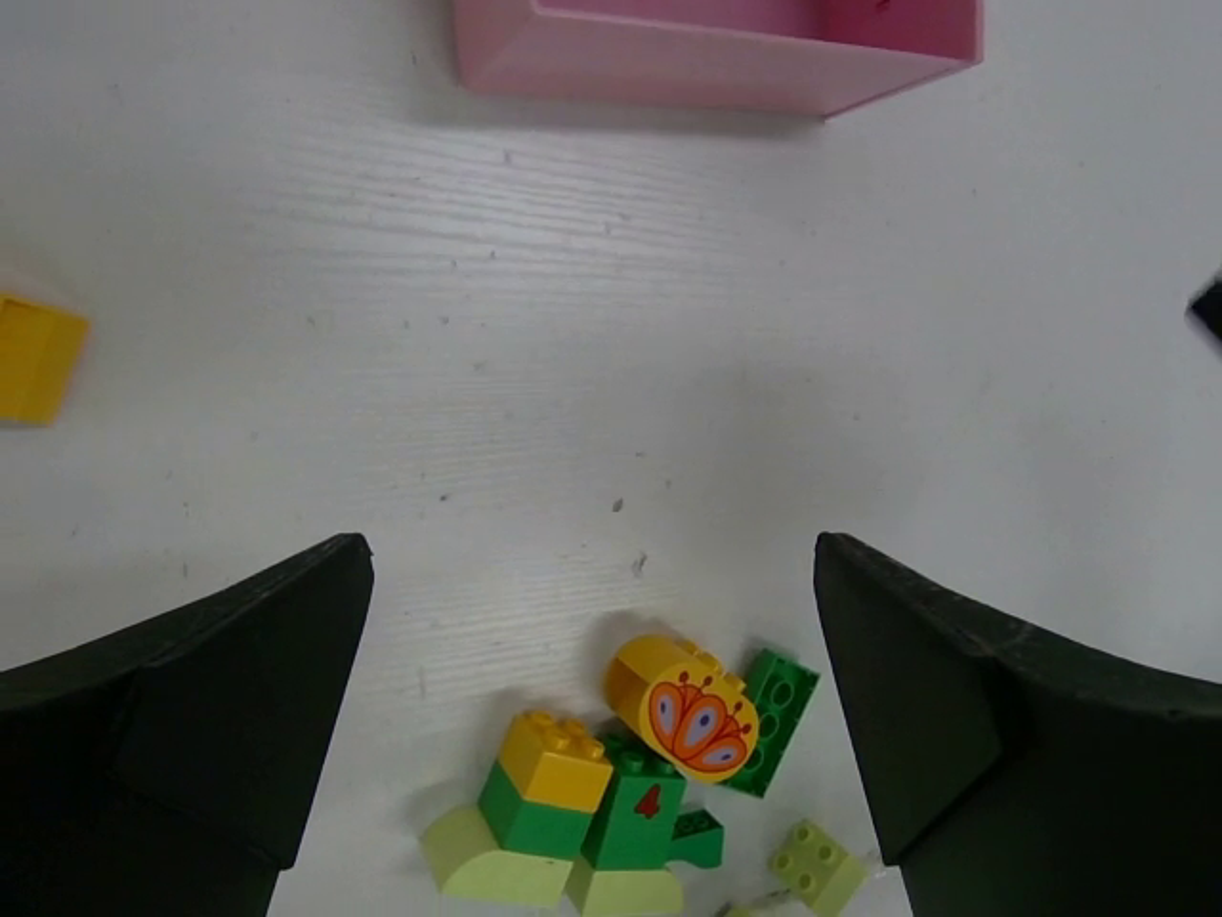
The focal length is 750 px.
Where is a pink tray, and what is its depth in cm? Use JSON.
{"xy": [821, 58], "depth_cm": 24.1}
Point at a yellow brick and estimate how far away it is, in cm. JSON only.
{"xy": [554, 763], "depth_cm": 27.0}
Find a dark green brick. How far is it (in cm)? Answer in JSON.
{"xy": [524, 826], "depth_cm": 26.8}
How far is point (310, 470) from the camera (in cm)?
24.7
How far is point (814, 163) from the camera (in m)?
0.322
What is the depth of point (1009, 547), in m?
0.417
